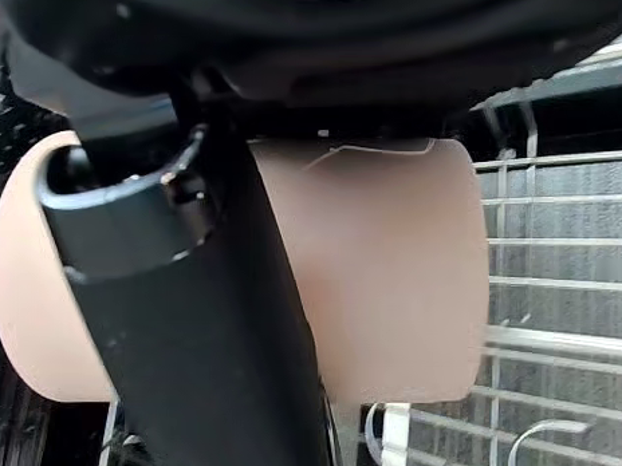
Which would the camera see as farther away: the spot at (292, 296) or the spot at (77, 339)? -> spot at (77, 339)
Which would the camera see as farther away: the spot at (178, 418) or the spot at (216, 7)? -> spot at (178, 418)
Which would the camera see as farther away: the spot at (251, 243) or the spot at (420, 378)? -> spot at (420, 378)
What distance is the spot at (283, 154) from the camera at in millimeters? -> 95
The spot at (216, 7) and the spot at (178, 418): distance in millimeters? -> 60
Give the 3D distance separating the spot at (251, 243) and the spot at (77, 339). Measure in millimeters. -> 63
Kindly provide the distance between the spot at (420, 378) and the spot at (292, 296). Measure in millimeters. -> 40
